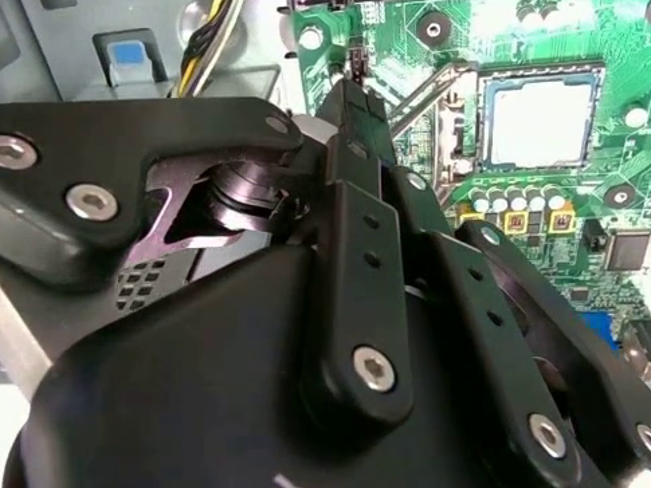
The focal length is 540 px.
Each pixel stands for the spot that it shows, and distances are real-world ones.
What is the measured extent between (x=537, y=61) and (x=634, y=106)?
0.132 feet

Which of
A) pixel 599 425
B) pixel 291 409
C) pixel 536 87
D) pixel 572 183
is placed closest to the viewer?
pixel 291 409

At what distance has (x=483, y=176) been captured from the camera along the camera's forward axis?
22.0 cm

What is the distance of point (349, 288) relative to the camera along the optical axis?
80mm

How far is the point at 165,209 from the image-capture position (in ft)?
0.33

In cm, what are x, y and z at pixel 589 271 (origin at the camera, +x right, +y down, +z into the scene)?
(12.1, 1.2, 24.7)

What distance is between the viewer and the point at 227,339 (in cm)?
7.1

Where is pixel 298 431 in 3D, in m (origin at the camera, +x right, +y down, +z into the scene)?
(-0.003, 0.023, 0.065)

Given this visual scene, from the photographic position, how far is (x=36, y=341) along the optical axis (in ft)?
0.21

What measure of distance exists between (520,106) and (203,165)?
0.449ft

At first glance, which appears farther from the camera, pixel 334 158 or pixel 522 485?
pixel 334 158

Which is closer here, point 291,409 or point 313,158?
point 291,409

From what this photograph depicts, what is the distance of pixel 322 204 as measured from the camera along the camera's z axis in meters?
0.11

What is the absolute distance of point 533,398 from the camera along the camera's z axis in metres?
0.08

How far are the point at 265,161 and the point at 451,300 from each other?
0.05 m

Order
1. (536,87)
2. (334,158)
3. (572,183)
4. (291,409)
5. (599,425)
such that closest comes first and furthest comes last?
(291,409)
(599,425)
(334,158)
(536,87)
(572,183)

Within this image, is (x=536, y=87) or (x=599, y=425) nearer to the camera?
(x=599, y=425)

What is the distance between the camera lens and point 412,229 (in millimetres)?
118

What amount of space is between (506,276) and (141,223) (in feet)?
0.27

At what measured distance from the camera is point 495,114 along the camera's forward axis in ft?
0.64

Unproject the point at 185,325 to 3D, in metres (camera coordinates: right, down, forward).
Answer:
(-0.018, 0.011, 0.069)

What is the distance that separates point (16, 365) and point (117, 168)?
0.03 m
